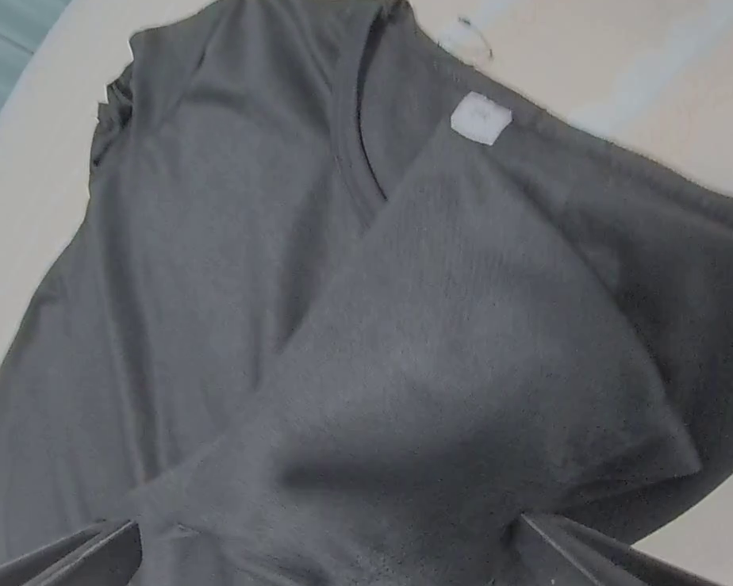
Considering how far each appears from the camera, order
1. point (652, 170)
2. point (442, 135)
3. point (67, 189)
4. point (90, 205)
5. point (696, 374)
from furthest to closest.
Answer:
point (67, 189), point (90, 205), point (442, 135), point (652, 170), point (696, 374)

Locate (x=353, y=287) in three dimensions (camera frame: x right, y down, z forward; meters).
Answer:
(-0.004, -0.002, 0.133)

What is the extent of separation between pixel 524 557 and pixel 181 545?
5.54 inches

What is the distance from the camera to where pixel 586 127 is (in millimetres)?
128

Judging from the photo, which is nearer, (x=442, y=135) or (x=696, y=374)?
(x=696, y=374)

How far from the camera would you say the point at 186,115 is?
236mm

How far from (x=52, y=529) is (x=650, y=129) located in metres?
0.394

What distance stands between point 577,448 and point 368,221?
3.97 inches

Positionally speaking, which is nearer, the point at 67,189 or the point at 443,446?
the point at 443,446

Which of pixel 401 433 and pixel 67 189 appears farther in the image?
pixel 67 189

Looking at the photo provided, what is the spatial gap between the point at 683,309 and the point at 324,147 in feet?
0.465

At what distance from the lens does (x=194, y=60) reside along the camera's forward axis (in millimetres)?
242

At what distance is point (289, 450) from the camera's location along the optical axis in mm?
129

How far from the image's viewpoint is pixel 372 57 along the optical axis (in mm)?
173

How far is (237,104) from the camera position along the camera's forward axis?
21.2cm

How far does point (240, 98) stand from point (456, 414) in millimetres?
197

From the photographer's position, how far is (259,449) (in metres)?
0.134

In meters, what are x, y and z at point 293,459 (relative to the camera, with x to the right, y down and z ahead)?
(-0.023, 0.055, 0.128)

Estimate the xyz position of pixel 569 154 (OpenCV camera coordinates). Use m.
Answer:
(0.067, -0.045, 0.126)

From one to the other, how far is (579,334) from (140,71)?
358 millimetres

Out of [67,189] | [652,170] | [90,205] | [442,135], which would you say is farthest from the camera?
[67,189]

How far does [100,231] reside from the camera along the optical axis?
24.5 centimetres

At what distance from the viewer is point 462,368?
0.364 feet
